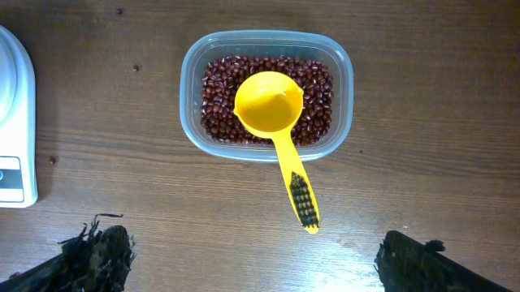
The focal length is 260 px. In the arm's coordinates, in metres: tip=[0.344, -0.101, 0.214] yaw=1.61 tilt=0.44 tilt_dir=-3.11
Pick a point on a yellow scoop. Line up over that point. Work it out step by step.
Yellow scoop: pixel (270, 94)
Going straight down, the gripper lands at: (258, 177)
Offset right in the picture ≈ 0.011 m
Offset up in the picture ≈ 0.089 m
Picture right, in the arm's axes = (cos(yaw), sin(yaw)) = (cos(1.61), sin(1.61)) = (-0.039, 0.999)
Picture up, in the arm's axes = (-sin(yaw), cos(yaw)) = (-0.999, -0.039)
Move = offset right · picture right + offset up · picture up = 0.011 · (-0.039, 0.999) + 0.089 · (-0.999, -0.039) = (-0.089, 0.008) m
New position = tip + move = (0.344, -0.101) + (-0.089, 0.008) = (0.255, -0.093) m
Length of the move = √((-0.089)² + 0.008²) = 0.089 m
Lined up already (within 0.02 m)? 0.089 ≥ 0.02, so no
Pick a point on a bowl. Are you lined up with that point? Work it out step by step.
Bowl: pixel (249, 43)
Going straight down, the gripper lands at: (258, 177)
Offset right in the picture ≈ -0.009 m
Offset up in the picture ≈ 0.135 m
Picture right, in the arm's axes = (cos(yaw), sin(yaw)) = (cos(1.61), sin(1.61)) = (-0.039, 0.999)
Picture up, in the arm's axes = (-sin(yaw), cos(yaw)) = (-0.999, -0.039)
Move = offset right · picture right + offset up · picture up = -0.009 · (-0.039, 0.999) + 0.135 · (-0.999, -0.039) = (-0.135, -0.014) m
New position = tip + move = (0.344, -0.101) + (-0.135, -0.014) = (0.209, -0.115) m
Length of the move = √((-0.135)² + (-0.014)²) = 0.136 m
Lined up (within 0.02 m)? 0.136 ≥ 0.02, so no
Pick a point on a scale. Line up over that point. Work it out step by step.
Scale: pixel (19, 190)
Going straight down, the gripper lands at: (258, 177)
Offset right in the picture ≈ -0.280 m
Offset up in the picture ≈ -0.016 m
Picture right, in the arm's axes = (cos(yaw), sin(yaw)) = (cos(1.61), sin(1.61)) = (-0.039, 0.999)
Picture up, in the arm's axes = (-sin(yaw), cos(yaw)) = (-0.999, -0.039)
Move = offset right · picture right + offset up · picture up = -0.280 · (-0.039, 0.999) + (-0.016) · (-0.999, -0.039) = (0.027, -0.279) m
New position = tip + move = (0.344, -0.101) + (0.027, -0.279) = (0.371, -0.380) m
Length of the move = √(0.027² + (-0.279)²) = 0.280 m
Lined up already (within 0.02 m)? 0.280 ≥ 0.02, so no
